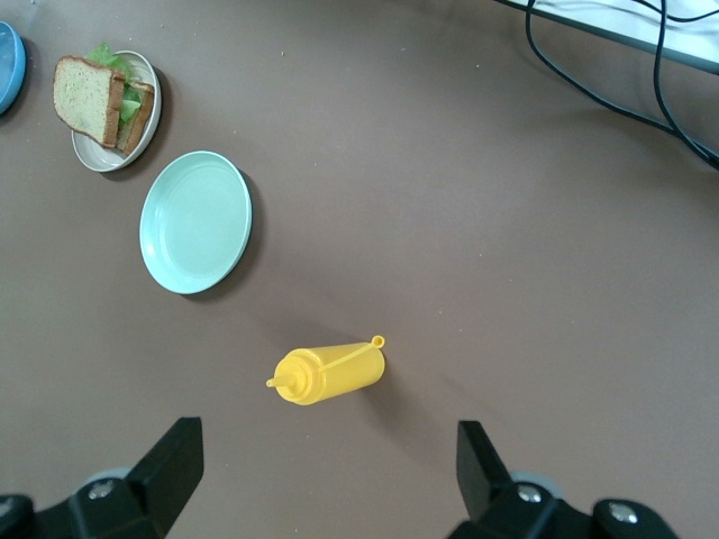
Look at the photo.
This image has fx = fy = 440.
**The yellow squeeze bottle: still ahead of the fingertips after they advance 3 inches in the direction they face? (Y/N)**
Y

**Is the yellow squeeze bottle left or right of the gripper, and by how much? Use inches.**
1.1 inches to the left

